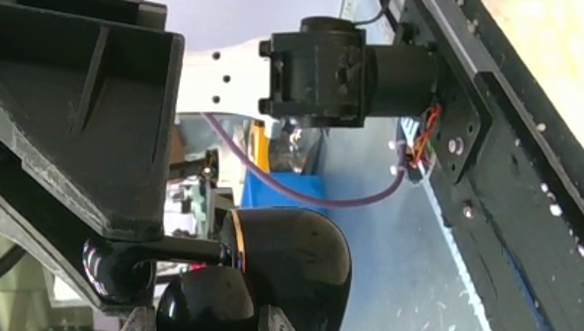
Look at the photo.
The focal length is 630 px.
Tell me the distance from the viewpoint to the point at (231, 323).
Maybe 12.9 cm.
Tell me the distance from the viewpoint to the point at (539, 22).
Maybe 43.5 cm.
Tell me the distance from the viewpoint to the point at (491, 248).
Maybe 47.3 cm.
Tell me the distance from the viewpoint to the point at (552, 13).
Maybe 42.2 cm.
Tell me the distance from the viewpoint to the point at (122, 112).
Maybe 16.7 cm.
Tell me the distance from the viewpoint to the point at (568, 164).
Maybe 40.4 cm.
